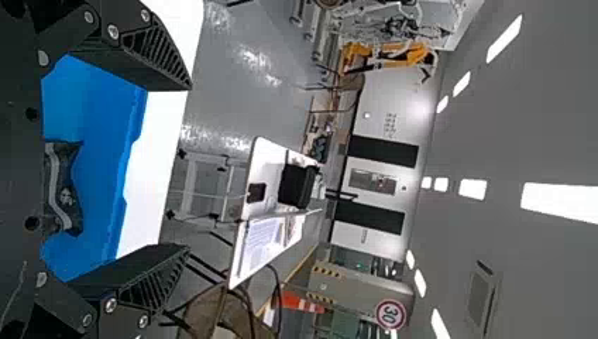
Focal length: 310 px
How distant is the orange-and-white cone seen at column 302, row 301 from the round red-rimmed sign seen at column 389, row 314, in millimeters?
about 1322mm
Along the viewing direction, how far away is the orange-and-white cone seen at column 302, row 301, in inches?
about 180.2in
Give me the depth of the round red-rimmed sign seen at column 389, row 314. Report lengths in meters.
about 4.547m
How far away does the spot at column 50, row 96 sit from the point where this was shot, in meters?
about 0.357m
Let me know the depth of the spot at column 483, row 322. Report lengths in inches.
about 134.1in
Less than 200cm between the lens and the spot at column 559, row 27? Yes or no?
no
